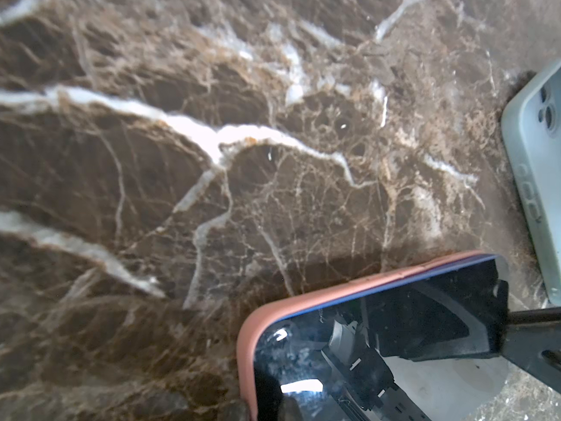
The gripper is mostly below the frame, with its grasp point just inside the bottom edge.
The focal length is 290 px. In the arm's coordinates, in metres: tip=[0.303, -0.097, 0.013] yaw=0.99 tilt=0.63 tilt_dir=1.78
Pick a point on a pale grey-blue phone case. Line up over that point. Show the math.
Pale grey-blue phone case: at (550, 180)
Spot straight below the gripper: (259, 419)
Offset right in the picture ≈ 0.229 m
Offset up in the picture ≈ 0.093 m
Picture right, in the arm's axes = (cos(yaw), sin(yaw)) = (cos(0.99), sin(0.99)) = (0.549, 0.836)
Picture up, in the arm's axes = (-sin(yaw), cos(yaw)) = (-0.836, 0.549)
Move = offset right · picture right + offset up · picture up = 0.229 · (0.549, 0.836) + 0.093 · (-0.836, 0.549) = (0.048, 0.243) m
Goal = tip + move = (0.303, -0.097) + (0.048, 0.243) = (0.351, 0.146) m
Distance to move = √(0.048² + 0.243²) = 0.248 m
Already lined up (within 0.02 m)? 0.248 ≥ 0.02, so no
